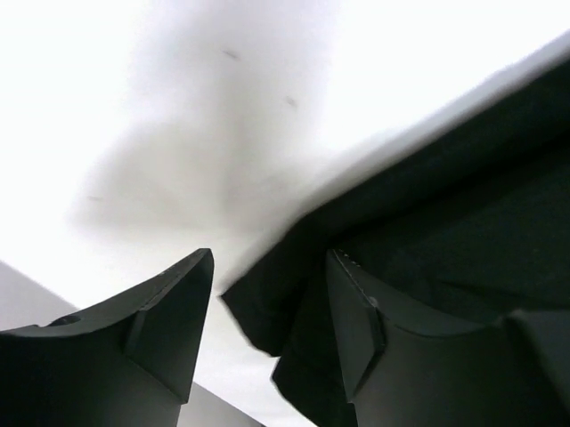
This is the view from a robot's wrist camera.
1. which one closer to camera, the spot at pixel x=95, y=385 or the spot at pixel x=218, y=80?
The spot at pixel x=95, y=385, by the look of it.
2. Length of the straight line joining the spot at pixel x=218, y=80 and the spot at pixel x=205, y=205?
~5.8 cm
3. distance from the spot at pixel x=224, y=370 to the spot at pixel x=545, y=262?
22.7 cm or so.
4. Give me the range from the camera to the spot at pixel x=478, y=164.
Roughly 12.0 cm.
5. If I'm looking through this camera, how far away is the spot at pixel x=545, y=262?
Roughly 13.5 cm.
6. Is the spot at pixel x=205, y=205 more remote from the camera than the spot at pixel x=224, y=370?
nope
